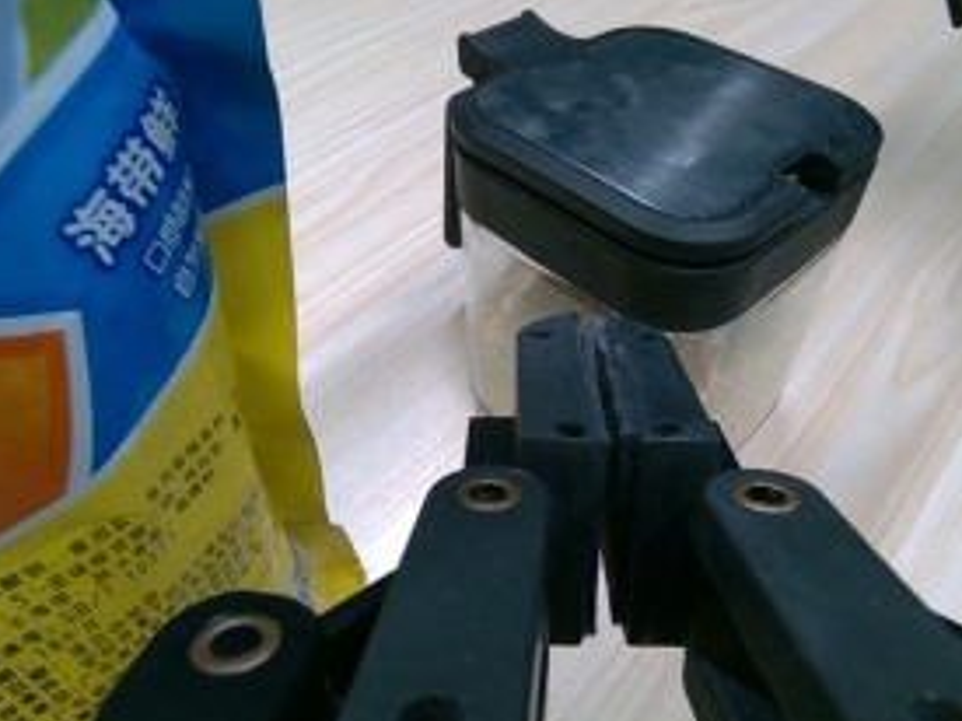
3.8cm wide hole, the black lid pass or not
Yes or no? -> No.
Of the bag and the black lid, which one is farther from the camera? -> black lid
